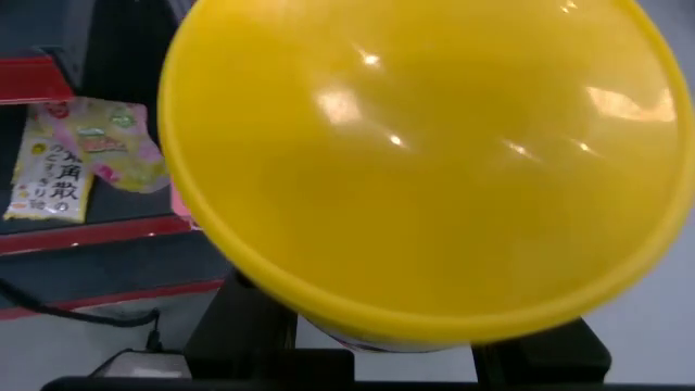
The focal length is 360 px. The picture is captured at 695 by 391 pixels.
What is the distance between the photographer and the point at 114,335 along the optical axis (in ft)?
3.406

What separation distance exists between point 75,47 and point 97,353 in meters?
1.002

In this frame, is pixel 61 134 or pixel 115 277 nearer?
pixel 61 134

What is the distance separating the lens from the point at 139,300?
3.609 feet

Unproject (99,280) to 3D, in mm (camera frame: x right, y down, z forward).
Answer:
(-698, 240, 1027)

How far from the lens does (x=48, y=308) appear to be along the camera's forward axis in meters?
1.010

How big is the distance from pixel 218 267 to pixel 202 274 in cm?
5.0

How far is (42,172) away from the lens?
67.7cm

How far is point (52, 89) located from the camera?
33.1 cm

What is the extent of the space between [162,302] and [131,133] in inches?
28.59

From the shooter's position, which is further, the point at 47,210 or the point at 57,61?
the point at 47,210

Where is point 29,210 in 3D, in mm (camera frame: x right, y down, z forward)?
(-573, 24, 657)

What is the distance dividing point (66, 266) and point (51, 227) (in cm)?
45.4

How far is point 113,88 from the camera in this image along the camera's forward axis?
1.843 feet

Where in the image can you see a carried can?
(424, 162)

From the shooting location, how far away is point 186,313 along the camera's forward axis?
3.651ft

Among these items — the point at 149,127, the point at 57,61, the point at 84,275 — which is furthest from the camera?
the point at 84,275

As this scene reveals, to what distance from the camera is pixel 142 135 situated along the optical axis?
578 millimetres
